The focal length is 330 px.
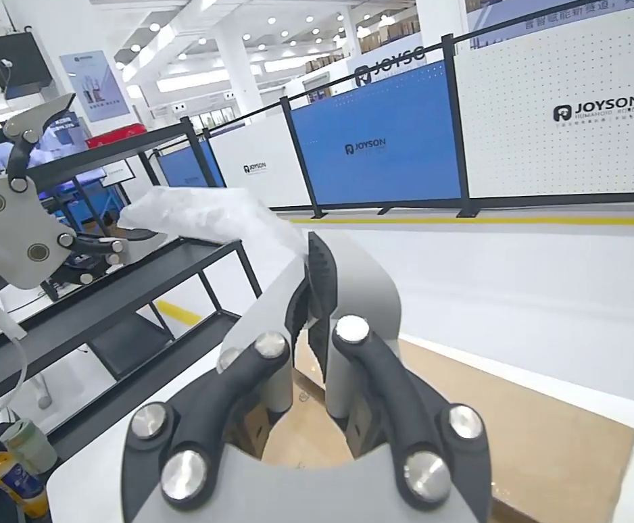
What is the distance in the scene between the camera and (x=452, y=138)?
2.163 m

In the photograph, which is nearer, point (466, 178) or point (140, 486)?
point (140, 486)

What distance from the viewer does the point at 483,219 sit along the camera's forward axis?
220.7 cm

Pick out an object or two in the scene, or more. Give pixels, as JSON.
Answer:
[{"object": "translucent white plastic strip", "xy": [201, 213]}]

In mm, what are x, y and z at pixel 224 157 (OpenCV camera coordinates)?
(-1021, -1091, 3538)

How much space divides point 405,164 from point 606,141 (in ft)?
4.008

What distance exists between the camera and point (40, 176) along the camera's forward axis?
0.620m

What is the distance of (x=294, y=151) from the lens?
298.9cm

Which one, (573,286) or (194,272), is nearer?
(194,272)

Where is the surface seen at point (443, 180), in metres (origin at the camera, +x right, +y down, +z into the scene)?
(0.930, -0.566, 2.352)

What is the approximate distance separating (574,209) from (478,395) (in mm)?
2277

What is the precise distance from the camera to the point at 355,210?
3.066 meters

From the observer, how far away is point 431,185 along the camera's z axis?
2417 millimetres

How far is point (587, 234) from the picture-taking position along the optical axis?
1.708m

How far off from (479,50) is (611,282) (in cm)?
146.2

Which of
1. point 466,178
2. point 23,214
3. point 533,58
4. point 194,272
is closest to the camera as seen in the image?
point 23,214

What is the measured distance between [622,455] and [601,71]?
2.145 m

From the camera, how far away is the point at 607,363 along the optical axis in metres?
1.050
